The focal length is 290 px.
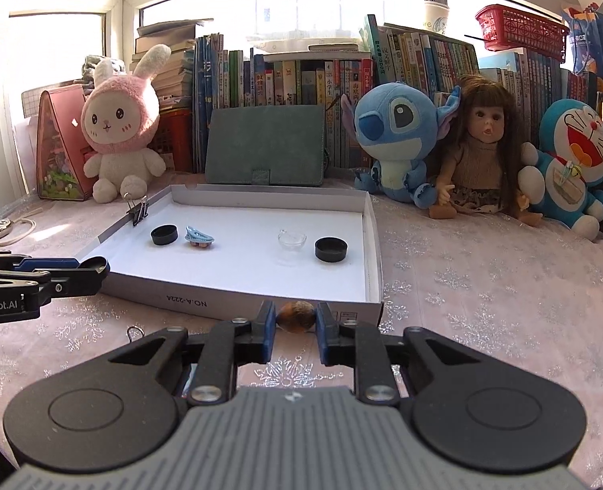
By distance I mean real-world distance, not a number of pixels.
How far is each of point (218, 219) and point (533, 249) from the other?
43.9cm

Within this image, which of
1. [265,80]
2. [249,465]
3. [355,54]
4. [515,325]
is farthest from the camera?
[265,80]

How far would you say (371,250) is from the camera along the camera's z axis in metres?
0.290

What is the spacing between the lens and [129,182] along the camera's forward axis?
453mm

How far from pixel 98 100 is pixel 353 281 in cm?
50.9

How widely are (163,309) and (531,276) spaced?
394 millimetres

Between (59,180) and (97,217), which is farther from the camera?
(59,180)

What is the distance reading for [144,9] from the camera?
2.033 feet

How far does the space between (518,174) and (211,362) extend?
514 millimetres

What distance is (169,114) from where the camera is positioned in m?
0.504

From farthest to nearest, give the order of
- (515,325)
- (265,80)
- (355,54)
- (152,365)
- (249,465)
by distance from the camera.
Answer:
(265,80), (355,54), (515,325), (152,365), (249,465)

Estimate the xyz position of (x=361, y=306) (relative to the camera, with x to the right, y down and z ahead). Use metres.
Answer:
(0.042, 0.043, 0.203)

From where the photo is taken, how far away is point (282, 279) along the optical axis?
0.280 meters

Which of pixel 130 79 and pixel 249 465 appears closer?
pixel 249 465

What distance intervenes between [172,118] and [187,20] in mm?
225

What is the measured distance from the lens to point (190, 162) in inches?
23.01

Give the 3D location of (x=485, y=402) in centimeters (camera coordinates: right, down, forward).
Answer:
(3.9, 3.4, 4.8)

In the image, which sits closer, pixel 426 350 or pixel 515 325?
pixel 426 350

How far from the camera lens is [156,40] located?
0.480 metres

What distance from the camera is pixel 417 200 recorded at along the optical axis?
0.400 metres

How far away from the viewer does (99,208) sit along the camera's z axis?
0.440m

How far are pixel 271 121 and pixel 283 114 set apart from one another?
0.024 meters

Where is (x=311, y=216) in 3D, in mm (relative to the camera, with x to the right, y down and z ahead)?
(13, -38, 393)
